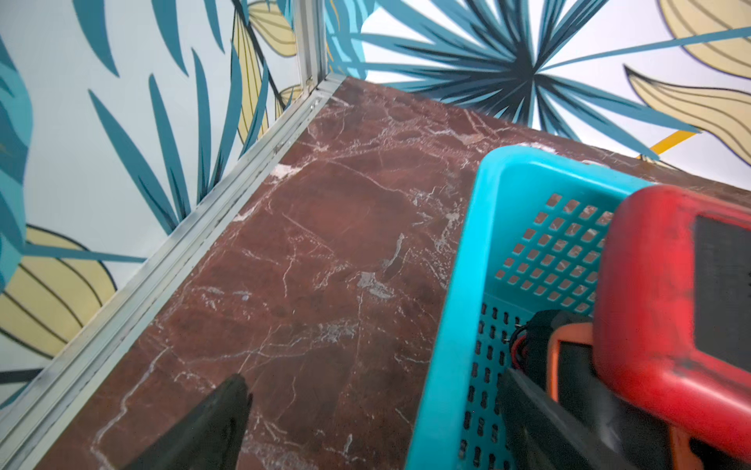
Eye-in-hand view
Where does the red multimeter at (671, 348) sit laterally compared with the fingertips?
right by 9.5 cm
